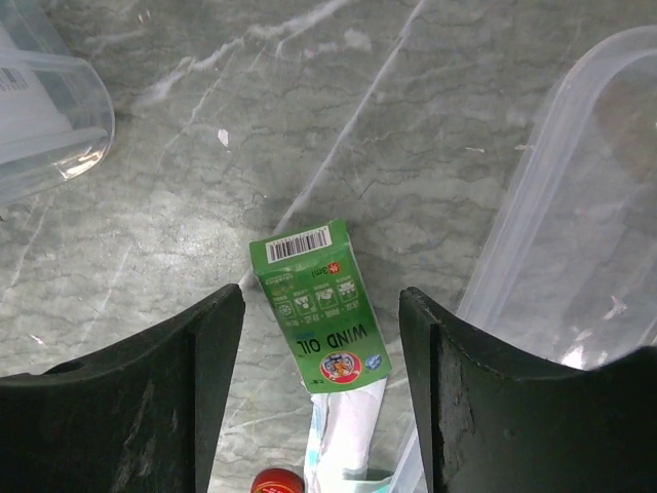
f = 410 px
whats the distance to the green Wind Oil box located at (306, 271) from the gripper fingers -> It measures 1.9 centimeters.
